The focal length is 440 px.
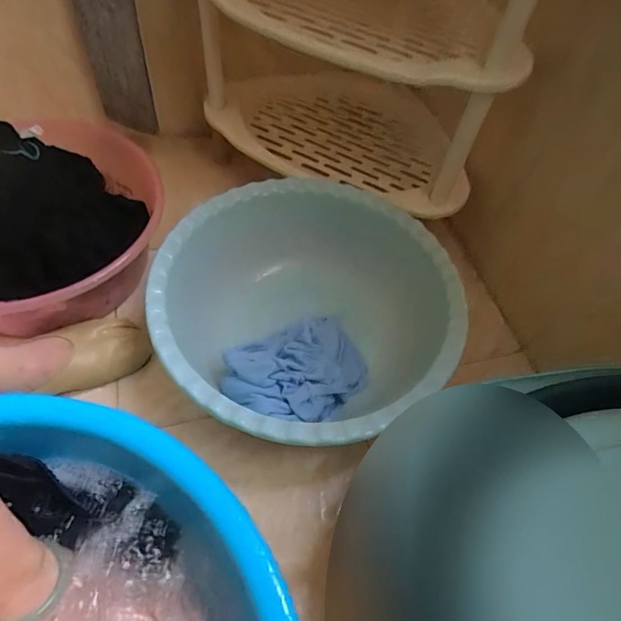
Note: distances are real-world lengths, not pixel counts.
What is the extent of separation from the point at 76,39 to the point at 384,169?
0.519 m

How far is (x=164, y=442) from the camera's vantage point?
1.204ft

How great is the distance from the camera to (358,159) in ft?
2.497

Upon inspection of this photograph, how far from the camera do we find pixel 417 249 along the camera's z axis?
614mm

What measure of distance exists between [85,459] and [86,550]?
0.244 feet

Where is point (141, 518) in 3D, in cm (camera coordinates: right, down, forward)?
(-15.1, 18.6, 39.3)

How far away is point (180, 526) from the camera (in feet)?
1.318

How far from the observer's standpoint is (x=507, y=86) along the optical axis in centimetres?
50.9

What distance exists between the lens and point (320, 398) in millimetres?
527

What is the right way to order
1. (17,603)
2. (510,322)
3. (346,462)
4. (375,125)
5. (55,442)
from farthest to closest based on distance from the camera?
(375,125), (510,322), (346,462), (55,442), (17,603)

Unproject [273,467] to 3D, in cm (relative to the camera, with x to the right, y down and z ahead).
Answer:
(-4.4, 18.9, 52.5)

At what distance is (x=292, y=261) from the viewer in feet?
2.214

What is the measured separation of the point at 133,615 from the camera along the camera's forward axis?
0.356 m

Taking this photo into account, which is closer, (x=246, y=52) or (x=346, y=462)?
(x=346, y=462)

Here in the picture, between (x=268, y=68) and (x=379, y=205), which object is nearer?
(x=379, y=205)

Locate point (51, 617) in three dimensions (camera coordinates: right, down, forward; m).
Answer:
(-0.199, 0.237, 0.338)

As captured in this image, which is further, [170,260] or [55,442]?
[170,260]

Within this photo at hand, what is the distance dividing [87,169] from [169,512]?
0.472 m

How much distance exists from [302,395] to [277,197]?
29.3cm

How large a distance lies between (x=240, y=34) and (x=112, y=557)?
2.692ft

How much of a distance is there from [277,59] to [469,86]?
43.7cm

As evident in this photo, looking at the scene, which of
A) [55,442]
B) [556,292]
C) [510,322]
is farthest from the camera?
[510,322]

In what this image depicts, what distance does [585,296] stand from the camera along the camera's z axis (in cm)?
56.8
